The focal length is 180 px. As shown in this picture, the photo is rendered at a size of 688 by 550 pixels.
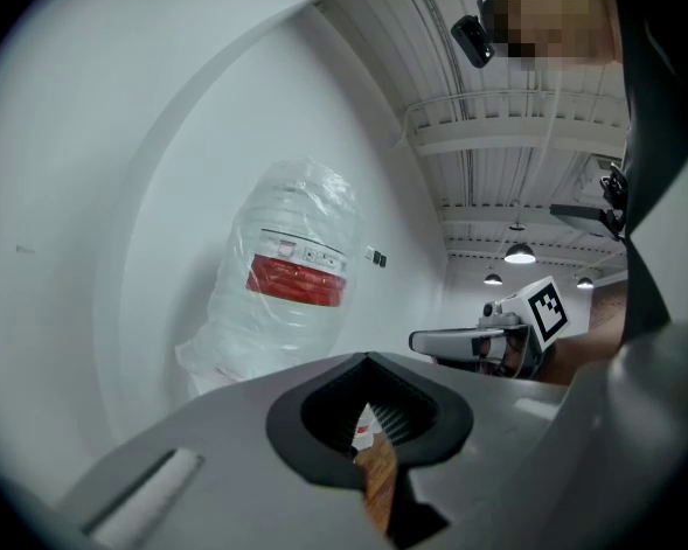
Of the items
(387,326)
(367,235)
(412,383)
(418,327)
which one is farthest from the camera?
(418,327)

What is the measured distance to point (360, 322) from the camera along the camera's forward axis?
1412mm

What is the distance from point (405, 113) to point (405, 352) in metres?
3.14

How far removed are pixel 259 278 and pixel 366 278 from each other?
1.17 m

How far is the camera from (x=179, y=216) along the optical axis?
42.9 centimetres

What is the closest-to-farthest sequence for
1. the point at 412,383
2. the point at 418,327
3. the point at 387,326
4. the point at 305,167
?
the point at 412,383, the point at 305,167, the point at 387,326, the point at 418,327

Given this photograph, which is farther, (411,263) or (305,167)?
(411,263)

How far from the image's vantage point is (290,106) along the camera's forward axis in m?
0.65

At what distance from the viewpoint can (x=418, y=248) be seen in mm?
2362

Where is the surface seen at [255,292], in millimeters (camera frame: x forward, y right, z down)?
(279, -151, 31)

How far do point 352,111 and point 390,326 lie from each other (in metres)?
2.04

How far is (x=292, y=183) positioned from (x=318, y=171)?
6.7cm

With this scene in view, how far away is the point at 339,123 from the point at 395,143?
962 mm

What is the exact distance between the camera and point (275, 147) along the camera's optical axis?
0.65m

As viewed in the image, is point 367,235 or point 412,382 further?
point 367,235

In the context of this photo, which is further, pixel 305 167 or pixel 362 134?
pixel 362 134

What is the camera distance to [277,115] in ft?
2.01

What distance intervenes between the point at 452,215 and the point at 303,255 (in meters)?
3.86

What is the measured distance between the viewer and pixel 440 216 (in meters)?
3.33

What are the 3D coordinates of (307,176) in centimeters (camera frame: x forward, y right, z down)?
(31.9, -7.2, -19.7)

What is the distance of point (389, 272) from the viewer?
67.84 inches

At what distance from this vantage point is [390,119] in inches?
57.15

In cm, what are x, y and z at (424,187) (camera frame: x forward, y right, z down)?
(239.6, 124.2, -132.9)
